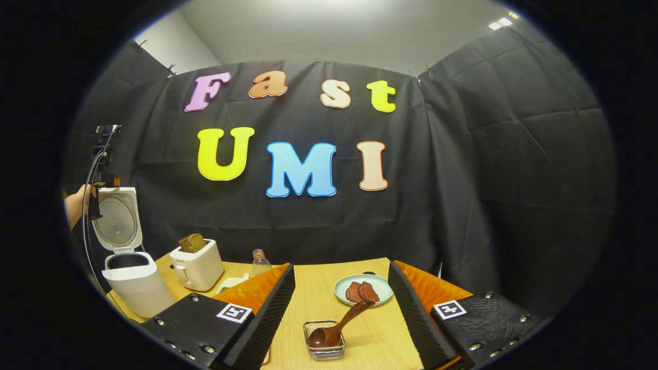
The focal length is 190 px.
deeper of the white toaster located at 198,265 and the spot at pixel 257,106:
the spot at pixel 257,106
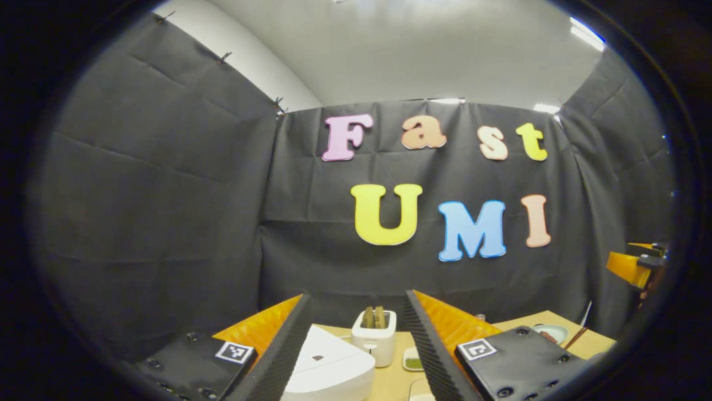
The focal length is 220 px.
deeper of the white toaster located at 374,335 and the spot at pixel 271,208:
the spot at pixel 271,208
